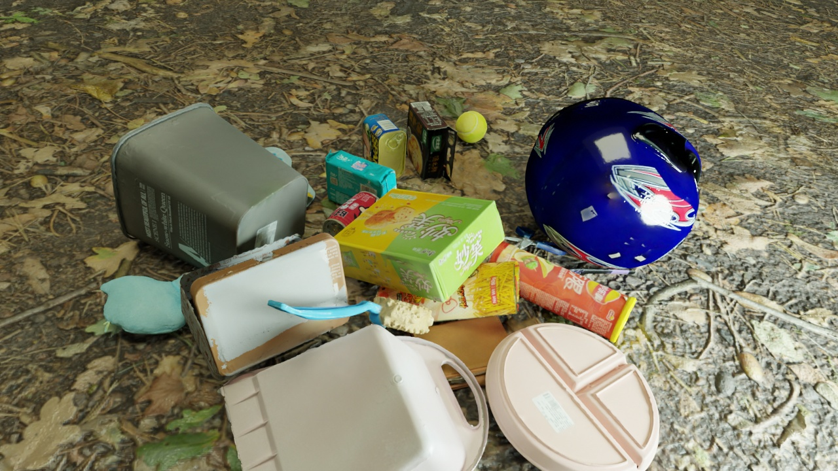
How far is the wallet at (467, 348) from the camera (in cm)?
81.4
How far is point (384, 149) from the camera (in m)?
1.107
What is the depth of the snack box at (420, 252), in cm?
88.4
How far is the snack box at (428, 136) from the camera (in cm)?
114.7
